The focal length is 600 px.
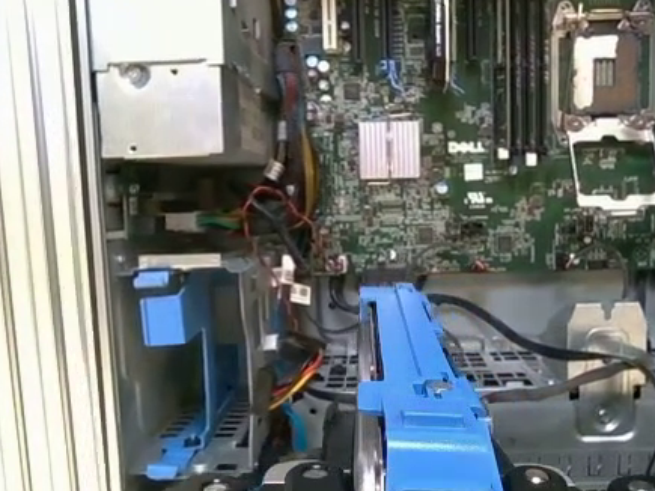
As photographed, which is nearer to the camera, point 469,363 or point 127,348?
point 127,348

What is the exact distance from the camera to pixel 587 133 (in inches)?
16.64

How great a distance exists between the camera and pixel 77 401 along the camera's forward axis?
32.2cm

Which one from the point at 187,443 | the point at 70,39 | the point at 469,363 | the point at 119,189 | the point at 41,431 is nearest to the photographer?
the point at 70,39

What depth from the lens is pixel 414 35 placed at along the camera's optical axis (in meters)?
0.434

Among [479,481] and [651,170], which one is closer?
[479,481]

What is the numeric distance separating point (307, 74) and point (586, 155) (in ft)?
0.703

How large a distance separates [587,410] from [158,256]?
0.275 meters

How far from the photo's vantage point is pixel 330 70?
0.440m

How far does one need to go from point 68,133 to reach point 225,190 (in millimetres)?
149

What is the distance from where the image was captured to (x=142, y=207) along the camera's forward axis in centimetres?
34.6

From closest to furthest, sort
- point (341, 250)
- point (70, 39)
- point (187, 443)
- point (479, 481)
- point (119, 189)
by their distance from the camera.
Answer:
point (479, 481)
point (70, 39)
point (119, 189)
point (187, 443)
point (341, 250)

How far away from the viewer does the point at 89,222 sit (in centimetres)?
31.4

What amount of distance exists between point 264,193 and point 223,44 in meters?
0.099

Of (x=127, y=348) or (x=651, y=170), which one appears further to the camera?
(x=651, y=170)

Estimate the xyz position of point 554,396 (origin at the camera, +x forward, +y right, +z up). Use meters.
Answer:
(0.367, 0.143, -0.095)

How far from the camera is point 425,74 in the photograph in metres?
0.436

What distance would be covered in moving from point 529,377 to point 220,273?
0.212m

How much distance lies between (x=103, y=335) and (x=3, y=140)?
257 mm

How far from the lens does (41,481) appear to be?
0.507 m

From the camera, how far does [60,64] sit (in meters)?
0.305

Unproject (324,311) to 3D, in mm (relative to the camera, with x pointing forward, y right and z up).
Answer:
(470, -2, -52)

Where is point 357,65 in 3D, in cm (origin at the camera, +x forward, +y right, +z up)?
(43.9, 2.2, 13.2)
